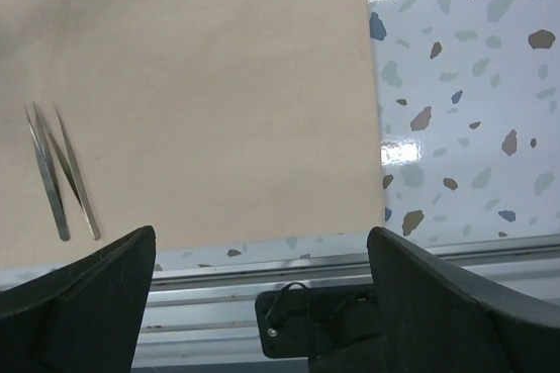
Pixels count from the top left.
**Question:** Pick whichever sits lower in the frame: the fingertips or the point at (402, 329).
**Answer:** The point at (402, 329).

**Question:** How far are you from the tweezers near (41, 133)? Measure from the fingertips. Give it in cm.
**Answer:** Roughly 29.6 centimetres.

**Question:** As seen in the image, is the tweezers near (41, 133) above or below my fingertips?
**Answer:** Above.

